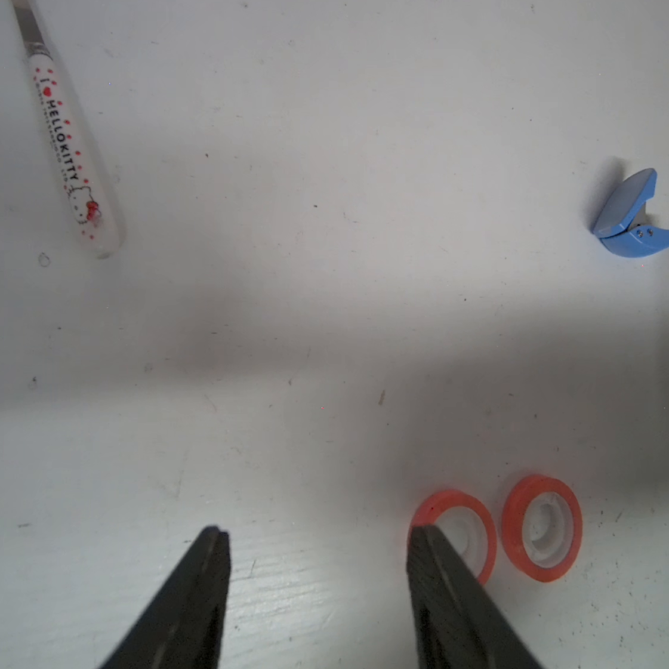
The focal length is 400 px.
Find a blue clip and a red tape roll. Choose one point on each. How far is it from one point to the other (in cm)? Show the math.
Blue clip: pixel (641, 240), depth ≈ 26.2 cm
Red tape roll: pixel (450, 499), depth ≈ 21.7 cm
Gap across the image ≈ 19.6 cm
Depth gap = 26.2 − 21.7 = 4.5 cm
Total distance = √(gap across the image² + depth gap²) = √(19.6² + 4.5²) = 20.1 cm
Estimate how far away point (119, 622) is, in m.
0.166
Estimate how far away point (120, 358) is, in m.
0.176
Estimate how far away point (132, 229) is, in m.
0.183
